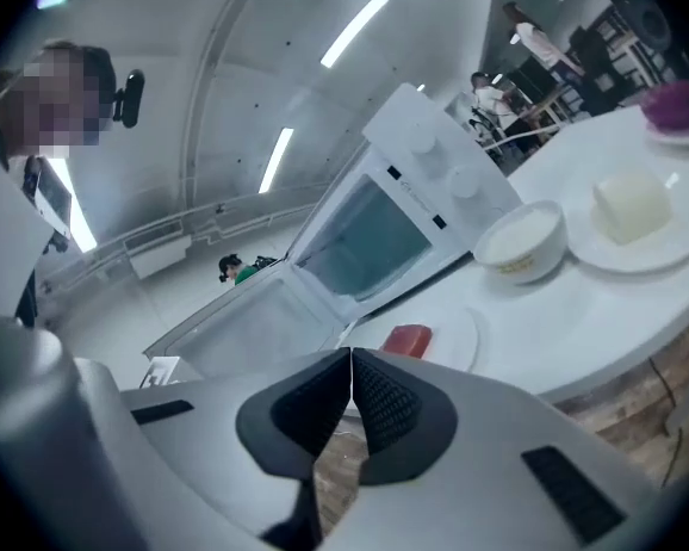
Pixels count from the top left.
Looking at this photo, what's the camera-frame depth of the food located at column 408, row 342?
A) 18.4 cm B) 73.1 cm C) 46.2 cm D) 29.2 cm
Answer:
A) 18.4 cm
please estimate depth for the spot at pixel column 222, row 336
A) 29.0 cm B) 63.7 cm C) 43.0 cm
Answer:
A) 29.0 cm
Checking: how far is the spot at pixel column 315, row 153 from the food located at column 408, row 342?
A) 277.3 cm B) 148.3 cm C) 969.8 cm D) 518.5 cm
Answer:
D) 518.5 cm
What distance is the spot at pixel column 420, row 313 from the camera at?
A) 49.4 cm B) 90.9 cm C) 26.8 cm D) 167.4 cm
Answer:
C) 26.8 cm
